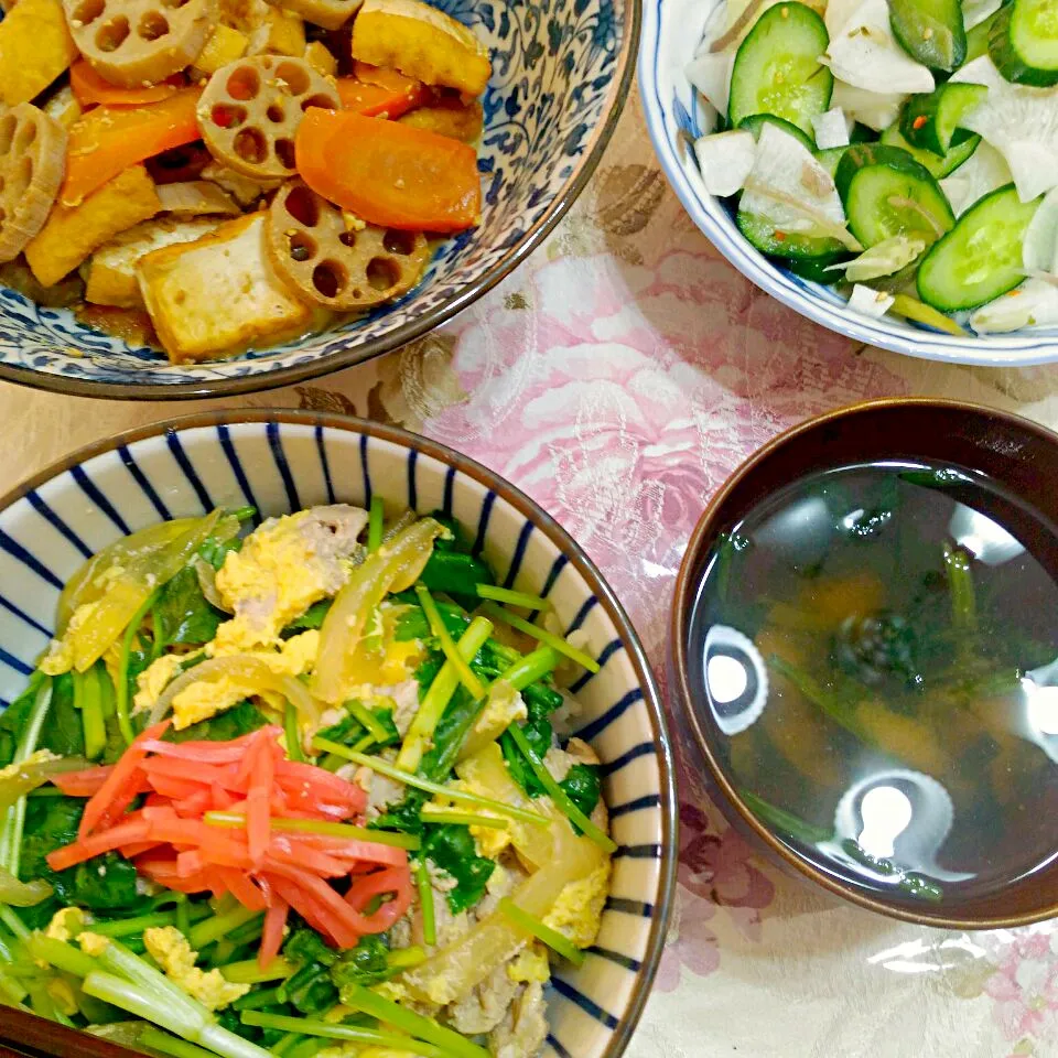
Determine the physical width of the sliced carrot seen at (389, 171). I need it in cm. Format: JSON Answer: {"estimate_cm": 2.3}
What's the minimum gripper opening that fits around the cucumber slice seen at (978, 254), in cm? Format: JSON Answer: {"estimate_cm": 2.0}
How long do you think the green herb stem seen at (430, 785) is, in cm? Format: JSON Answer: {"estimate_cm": 5.0}
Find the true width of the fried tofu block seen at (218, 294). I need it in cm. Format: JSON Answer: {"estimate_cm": 3.5}
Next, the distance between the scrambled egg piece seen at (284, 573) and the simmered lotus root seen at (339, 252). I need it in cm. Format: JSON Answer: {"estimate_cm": 7.3}
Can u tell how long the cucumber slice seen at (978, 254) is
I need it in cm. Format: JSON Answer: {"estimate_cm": 3.5}
